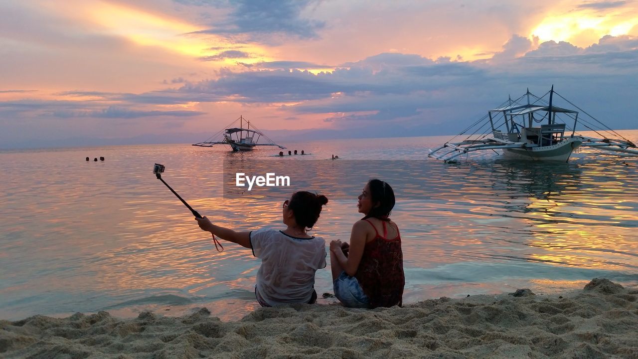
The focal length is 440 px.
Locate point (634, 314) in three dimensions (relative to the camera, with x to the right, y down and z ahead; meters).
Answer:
(3.15, 1.35, 4.41)

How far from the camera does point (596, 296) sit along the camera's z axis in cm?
509

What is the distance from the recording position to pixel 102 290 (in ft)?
21.8

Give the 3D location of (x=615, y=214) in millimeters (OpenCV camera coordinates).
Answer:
(8370, 979, 12500)

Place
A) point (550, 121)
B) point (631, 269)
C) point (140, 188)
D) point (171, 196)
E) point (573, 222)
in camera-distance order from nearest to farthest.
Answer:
point (631, 269), point (573, 222), point (171, 196), point (140, 188), point (550, 121)

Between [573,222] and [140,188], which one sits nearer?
[573,222]

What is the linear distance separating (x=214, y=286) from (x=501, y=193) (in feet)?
50.3

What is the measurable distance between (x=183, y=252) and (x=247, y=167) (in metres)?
35.9

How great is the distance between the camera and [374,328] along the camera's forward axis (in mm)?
4148

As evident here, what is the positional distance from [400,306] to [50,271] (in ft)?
20.2

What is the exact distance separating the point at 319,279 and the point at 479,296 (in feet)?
8.12

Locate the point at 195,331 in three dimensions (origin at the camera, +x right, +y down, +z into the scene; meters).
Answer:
(-1.20, 1.47, 4.28)

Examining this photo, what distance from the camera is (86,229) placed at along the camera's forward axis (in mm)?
11477

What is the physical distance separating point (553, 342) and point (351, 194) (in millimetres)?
15197

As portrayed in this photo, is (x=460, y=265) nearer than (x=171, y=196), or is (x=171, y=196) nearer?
(x=460, y=265)

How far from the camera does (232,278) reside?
23.6ft

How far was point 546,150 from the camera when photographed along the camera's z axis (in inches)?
1564

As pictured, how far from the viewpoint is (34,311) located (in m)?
5.85

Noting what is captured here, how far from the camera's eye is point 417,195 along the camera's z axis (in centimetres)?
1853

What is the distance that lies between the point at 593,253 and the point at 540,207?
260 inches

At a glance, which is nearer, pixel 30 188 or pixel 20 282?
pixel 20 282

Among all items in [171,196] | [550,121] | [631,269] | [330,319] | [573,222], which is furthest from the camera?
[550,121]

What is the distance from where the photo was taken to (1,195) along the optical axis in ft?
66.3
